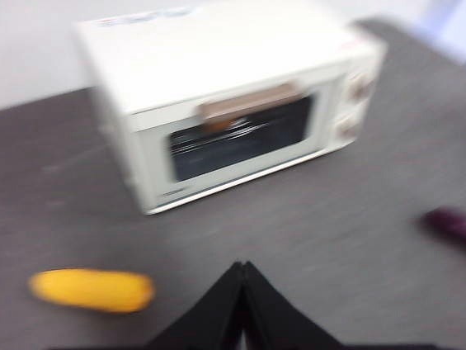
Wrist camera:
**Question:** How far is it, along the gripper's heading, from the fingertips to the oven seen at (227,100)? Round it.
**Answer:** About 33 cm

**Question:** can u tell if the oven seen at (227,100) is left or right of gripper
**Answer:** Left

